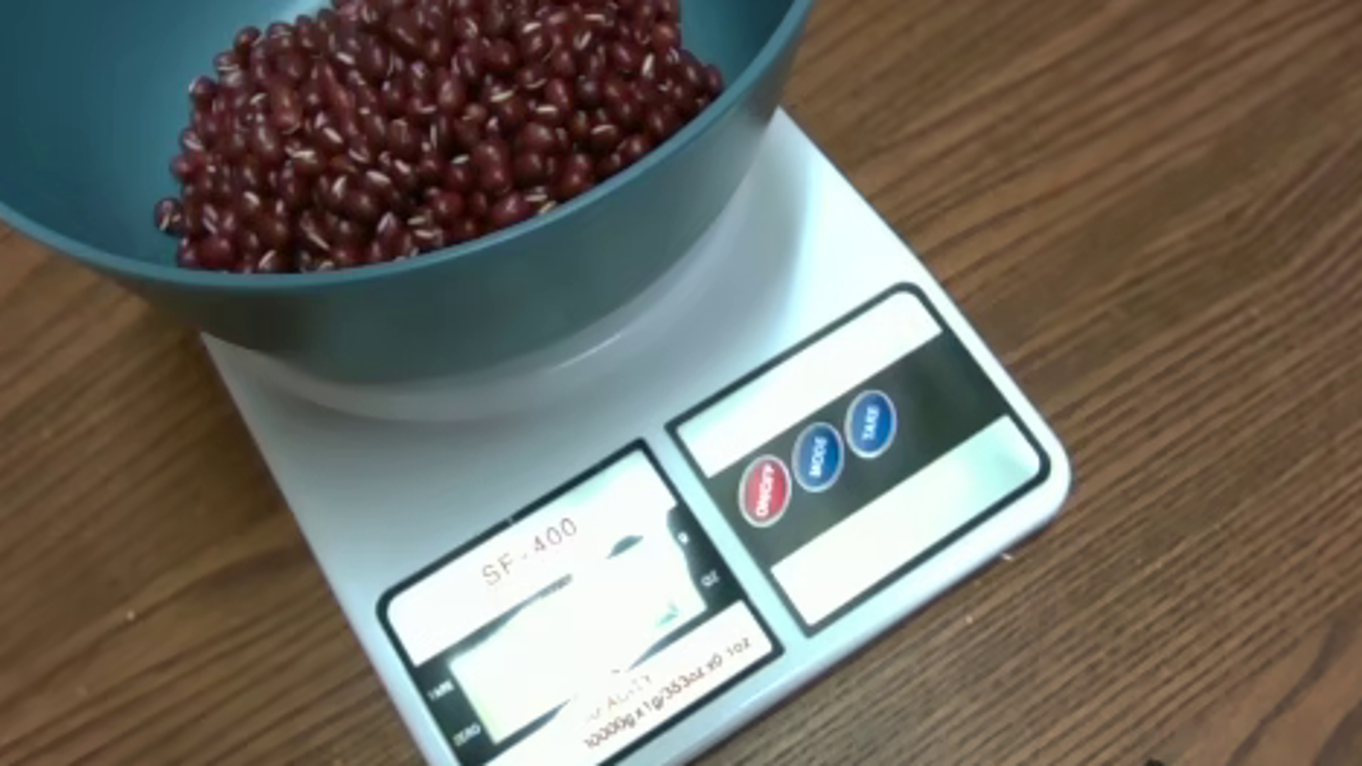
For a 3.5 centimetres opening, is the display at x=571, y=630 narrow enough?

no

